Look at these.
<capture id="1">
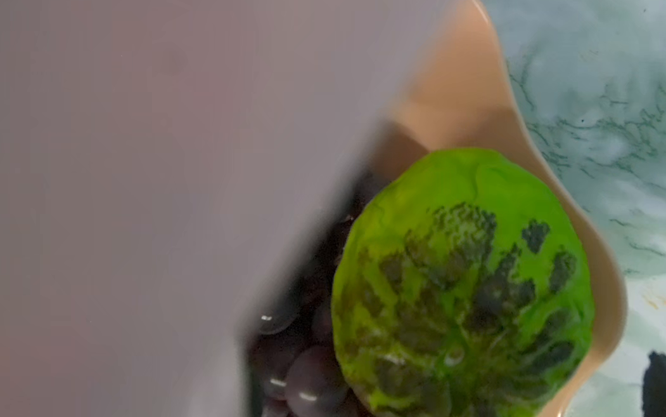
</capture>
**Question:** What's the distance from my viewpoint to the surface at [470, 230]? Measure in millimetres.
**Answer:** Somewhere near 96mm.

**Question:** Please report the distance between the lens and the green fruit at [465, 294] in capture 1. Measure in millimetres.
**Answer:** Maybe 96mm.

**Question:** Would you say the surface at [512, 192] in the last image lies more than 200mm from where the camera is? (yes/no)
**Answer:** No.

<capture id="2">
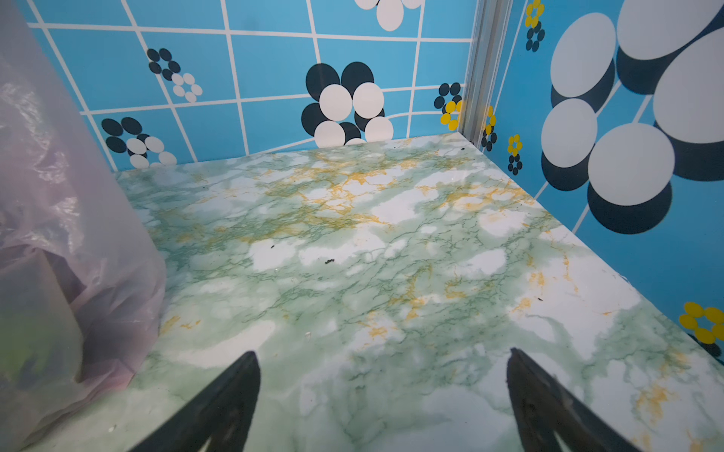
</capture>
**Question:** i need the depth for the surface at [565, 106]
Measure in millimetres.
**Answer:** Roughly 316mm from the viewpoint.

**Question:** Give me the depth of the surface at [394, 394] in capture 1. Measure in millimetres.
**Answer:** Around 113mm.

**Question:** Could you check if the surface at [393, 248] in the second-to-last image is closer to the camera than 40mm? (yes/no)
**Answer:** No.

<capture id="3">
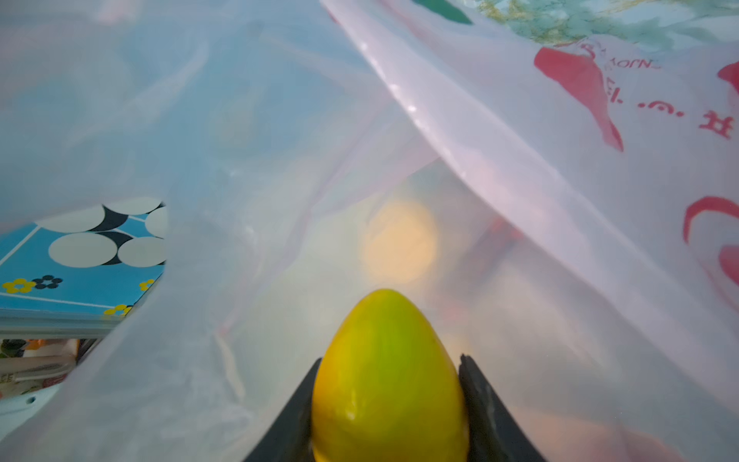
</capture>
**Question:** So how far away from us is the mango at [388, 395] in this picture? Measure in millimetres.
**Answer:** About 68mm from the camera.

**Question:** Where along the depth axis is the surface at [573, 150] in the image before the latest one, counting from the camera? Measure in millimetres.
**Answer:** Roughly 310mm.

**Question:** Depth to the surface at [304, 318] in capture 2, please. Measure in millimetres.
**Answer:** It's 196mm away.

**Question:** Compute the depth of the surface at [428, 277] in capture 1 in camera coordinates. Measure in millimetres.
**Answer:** Depth: 98mm.

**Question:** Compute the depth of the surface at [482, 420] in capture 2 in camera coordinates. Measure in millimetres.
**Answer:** The depth is 147mm.

